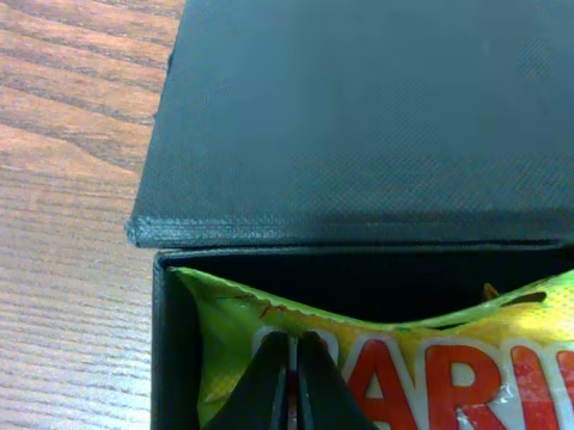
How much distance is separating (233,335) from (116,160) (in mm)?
94

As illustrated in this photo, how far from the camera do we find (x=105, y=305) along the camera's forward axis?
0.15m

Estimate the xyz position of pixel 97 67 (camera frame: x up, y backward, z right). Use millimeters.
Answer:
(61, -160, -78)

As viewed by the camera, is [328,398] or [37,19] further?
[37,19]

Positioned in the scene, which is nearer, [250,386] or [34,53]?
[250,386]

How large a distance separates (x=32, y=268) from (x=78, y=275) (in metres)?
0.02

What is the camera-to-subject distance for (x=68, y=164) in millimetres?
156

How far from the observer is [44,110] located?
0.520 ft

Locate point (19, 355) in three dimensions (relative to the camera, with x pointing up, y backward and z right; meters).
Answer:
(-0.054, -0.150, -0.103)

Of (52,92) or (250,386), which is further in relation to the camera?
(52,92)

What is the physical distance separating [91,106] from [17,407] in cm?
12.1

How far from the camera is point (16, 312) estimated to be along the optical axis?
0.15m

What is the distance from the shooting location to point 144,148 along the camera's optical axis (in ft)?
0.51

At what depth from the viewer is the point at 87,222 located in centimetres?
15.4

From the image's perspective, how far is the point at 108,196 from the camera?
155 millimetres

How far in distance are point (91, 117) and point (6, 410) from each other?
0.12 m

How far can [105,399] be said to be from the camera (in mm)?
147
